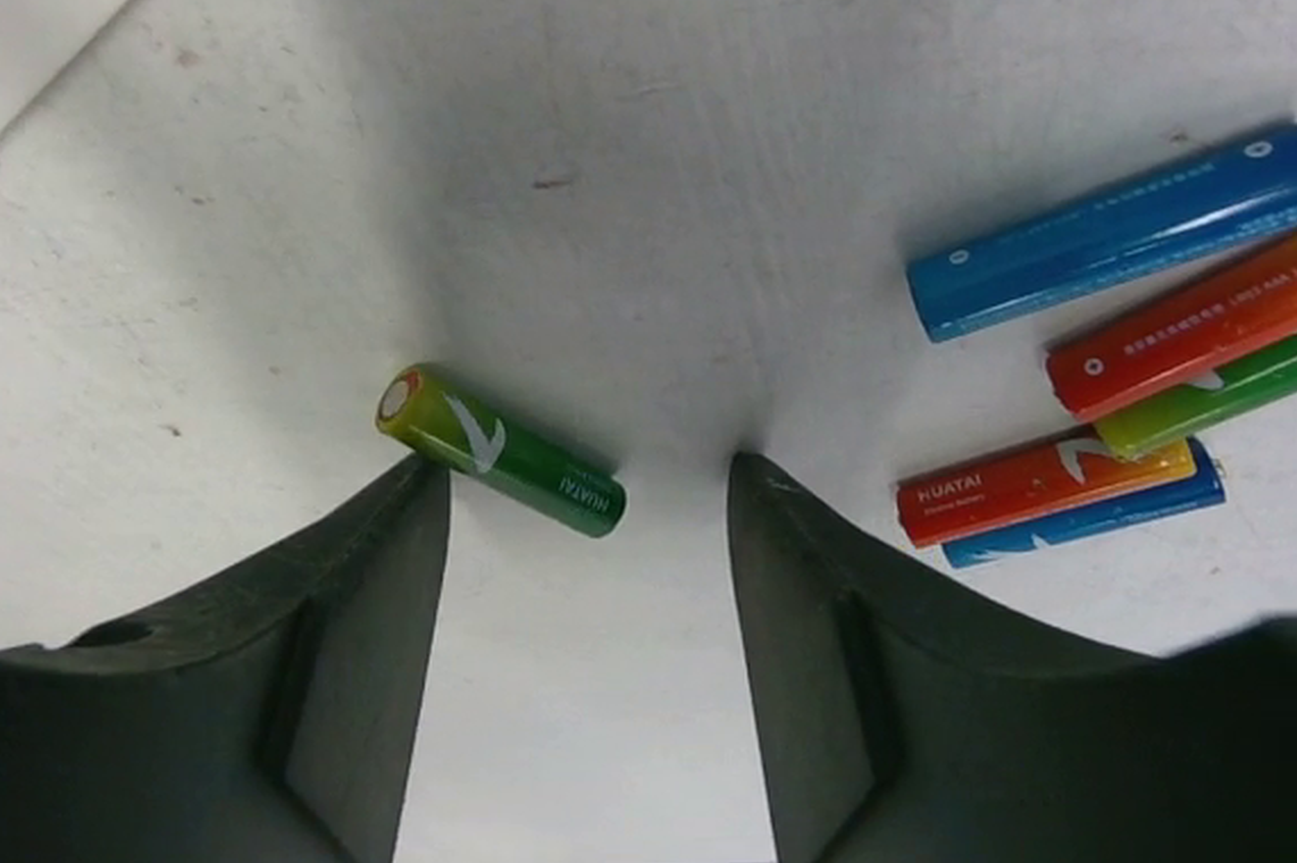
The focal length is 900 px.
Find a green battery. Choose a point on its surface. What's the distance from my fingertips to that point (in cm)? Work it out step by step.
Where the fingertips would meet: at (584, 473), depth ≈ 14.9 cm
Green battery: at (428, 409), depth ≈ 12.6 cm
Ahead = object depth − fingertip depth = 12.6 − 14.9 = -2.3 cm
Right of the fingertips ≈ -2.1 cm
Down from the fingertips ≈ -1.2 cm
Straight-line distance = √(ahead² + right² + down²) = √((-2.3)² + (-2.1)² + (-1.2)²) = 3.3 cm
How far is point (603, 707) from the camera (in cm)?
24.5
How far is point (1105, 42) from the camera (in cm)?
8.7
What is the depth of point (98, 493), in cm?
15.9
